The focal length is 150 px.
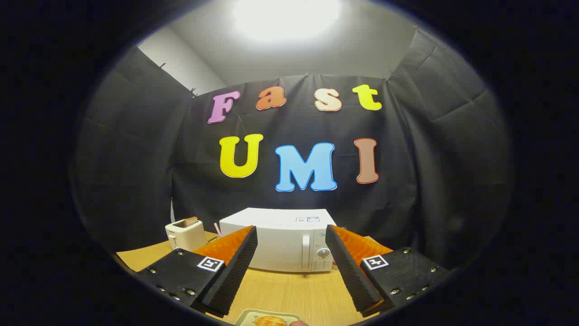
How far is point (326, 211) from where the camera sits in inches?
23.85

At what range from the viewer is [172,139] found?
33.25 inches

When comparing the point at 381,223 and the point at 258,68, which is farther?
the point at 258,68

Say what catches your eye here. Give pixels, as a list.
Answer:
- bright light (285, 16)

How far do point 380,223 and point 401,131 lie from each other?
0.668 meters

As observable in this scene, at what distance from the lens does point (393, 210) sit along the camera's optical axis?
2.271 feet

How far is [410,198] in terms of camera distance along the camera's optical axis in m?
0.675

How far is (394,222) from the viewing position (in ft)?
2.227

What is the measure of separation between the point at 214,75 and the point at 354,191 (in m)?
2.763

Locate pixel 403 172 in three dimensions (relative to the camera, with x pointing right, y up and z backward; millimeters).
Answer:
(652, -23, -709)

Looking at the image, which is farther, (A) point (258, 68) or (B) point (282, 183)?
(A) point (258, 68)

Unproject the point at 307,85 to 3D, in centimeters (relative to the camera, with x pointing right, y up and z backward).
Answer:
(10.1, 69.7, -91.5)

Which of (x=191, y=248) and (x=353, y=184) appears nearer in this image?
(x=191, y=248)

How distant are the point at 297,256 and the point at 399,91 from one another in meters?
1.297

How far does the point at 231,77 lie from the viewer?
1990 mm

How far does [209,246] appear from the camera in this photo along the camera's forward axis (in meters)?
0.092

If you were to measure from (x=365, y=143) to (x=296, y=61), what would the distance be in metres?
1.939

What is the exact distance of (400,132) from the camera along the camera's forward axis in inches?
29.14
